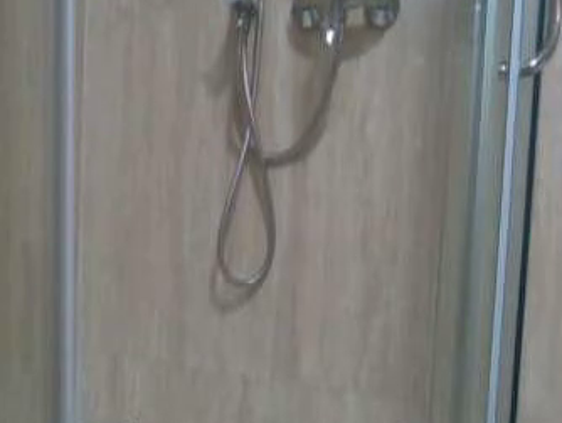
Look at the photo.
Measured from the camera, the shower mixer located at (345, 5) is 1094 millimeters away.
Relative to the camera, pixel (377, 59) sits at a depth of 1141 millimeters.
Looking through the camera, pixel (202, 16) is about 1199 millimeters away.
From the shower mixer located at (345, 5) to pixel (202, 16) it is 311 millimeters.
